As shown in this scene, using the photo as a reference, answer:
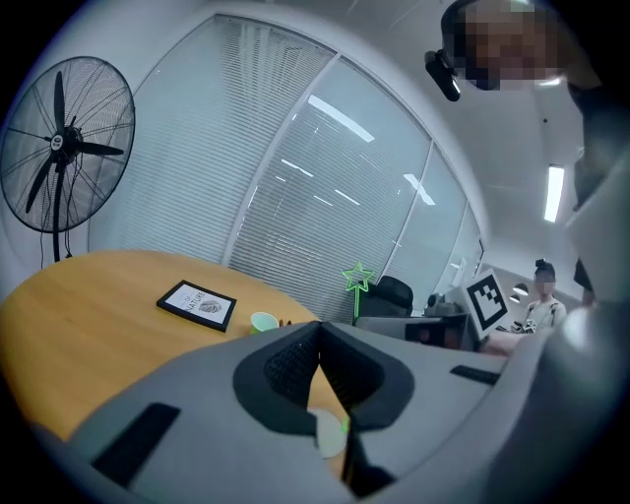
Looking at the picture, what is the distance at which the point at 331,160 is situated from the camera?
2.611ft

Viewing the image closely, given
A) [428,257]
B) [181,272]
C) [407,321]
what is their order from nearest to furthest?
[407,321], [181,272], [428,257]

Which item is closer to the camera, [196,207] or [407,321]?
[407,321]

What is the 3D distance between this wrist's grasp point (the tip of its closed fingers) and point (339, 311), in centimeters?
109.3

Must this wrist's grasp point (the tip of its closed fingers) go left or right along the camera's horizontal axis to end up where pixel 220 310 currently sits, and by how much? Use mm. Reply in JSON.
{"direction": "left", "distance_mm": 291}

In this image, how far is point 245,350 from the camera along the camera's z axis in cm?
6.2

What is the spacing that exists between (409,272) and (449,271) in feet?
3.141

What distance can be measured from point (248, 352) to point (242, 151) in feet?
2.865

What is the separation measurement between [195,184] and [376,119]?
1211 millimetres

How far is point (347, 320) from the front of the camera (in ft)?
3.831

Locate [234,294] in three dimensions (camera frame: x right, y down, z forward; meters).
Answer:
(-0.307, 0.163, 0.506)

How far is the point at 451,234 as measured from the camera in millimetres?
1403

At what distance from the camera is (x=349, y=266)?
102.1cm

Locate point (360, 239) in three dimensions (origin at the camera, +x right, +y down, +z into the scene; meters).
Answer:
(0.304, -0.082, 0.994)

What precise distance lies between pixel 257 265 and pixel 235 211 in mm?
324

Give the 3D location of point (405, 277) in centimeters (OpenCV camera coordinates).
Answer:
(82.3, 23.8, 125.2)

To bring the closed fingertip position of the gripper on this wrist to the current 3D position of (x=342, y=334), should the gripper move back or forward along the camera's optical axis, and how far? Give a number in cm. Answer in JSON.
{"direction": "back", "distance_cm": 2.2}

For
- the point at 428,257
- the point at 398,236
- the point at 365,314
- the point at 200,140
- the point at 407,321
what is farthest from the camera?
the point at 428,257

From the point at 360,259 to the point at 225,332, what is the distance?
913mm

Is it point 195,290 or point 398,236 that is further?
point 398,236

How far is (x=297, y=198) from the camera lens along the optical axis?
2.622 ft

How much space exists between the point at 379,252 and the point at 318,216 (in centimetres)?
55.9

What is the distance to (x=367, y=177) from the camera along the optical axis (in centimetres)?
89.3

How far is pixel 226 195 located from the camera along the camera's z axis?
26.21 inches

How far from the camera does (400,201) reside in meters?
1.025

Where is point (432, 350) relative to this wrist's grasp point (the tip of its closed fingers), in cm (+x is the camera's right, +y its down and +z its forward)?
(5.1, -0.2, -5.4)

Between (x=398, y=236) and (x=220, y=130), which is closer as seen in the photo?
(x=220, y=130)
